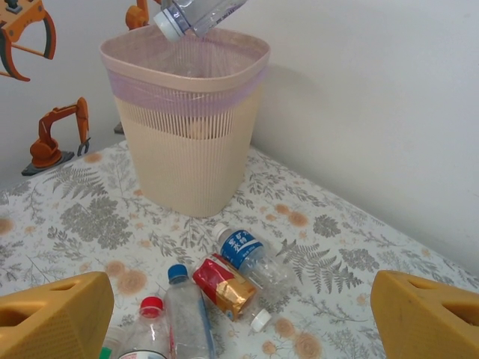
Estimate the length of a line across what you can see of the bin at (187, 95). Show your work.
Real size: about 23.1 cm
Edge pixels: (116, 104), (252, 131)
Apparent size = sqrt((252 - 116)^2 + (131 - 104)^2) = 139 px
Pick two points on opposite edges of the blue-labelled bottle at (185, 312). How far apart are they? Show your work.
Real size: about 5.4 cm
Edge pixels: (167, 315), (205, 310)
Apparent size = sqrt((205 - 167)^2 + (315 - 310)^2) = 38 px
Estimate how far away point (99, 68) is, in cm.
72.0
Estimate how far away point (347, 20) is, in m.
0.560
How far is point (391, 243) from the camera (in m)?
0.591
